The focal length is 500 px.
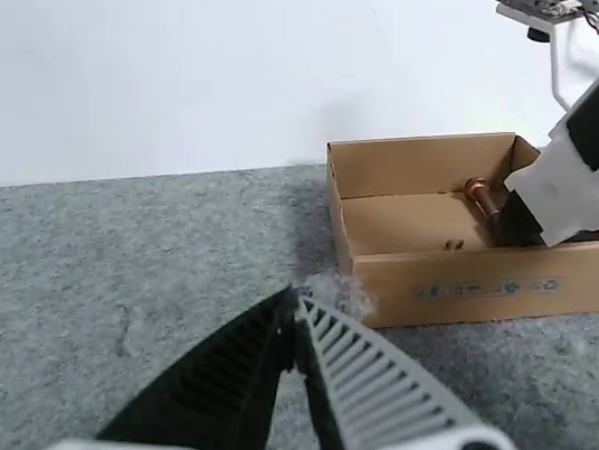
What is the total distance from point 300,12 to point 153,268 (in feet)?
0.767

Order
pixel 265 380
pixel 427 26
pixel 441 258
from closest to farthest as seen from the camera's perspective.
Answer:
pixel 265 380
pixel 441 258
pixel 427 26

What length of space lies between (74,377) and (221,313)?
0.086 meters

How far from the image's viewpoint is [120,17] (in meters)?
0.408

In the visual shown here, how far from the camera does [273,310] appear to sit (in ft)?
0.416

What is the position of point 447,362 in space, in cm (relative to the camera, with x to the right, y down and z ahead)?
(8.0, 7.4, 27.1)

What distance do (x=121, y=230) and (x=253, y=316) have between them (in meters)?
0.308

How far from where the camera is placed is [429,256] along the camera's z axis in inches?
10.36

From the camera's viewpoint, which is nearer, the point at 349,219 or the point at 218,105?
the point at 349,219

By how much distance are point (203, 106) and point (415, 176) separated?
19.5 cm

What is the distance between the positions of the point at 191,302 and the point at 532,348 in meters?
0.204

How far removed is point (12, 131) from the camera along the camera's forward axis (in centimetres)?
45.3

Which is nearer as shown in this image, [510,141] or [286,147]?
[510,141]

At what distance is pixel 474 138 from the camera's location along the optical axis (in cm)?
38.7

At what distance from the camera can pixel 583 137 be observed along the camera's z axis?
0.712ft

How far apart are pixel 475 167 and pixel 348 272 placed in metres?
0.175

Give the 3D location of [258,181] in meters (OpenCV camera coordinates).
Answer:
(-0.037, -0.039, 0.458)

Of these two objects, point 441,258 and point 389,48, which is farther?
point 389,48

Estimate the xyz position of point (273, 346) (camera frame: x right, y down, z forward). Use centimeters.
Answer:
(-0.6, 2.7, 11.4)

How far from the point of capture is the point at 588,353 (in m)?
0.269

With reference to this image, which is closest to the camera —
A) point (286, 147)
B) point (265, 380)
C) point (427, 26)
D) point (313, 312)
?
point (265, 380)

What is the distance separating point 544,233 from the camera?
0.847ft

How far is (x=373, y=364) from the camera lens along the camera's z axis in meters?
0.103
